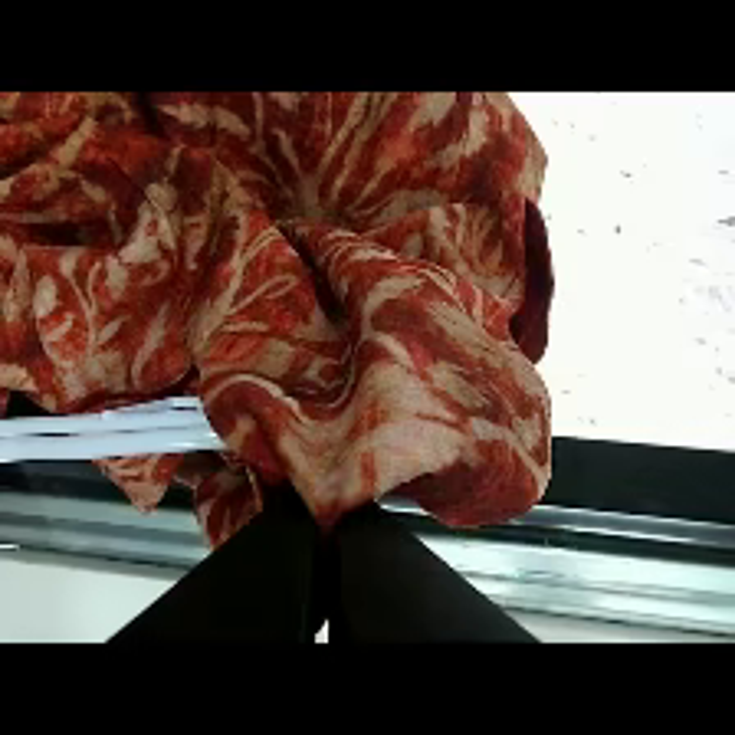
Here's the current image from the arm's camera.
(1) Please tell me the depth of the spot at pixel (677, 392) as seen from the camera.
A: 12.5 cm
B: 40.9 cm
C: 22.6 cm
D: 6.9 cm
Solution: B
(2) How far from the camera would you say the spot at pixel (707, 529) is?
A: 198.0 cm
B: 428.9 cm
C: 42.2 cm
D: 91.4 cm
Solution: C
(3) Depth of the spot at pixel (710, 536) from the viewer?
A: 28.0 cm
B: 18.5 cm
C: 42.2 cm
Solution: C
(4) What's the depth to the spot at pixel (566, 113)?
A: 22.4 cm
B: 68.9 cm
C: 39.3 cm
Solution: C
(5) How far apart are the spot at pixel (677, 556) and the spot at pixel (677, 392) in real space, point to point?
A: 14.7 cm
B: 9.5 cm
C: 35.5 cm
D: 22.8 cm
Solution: B
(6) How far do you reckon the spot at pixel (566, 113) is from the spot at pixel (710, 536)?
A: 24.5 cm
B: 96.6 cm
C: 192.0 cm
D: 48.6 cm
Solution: A
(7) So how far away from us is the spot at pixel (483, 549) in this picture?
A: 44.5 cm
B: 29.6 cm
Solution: A
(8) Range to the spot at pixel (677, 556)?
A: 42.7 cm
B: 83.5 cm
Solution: A
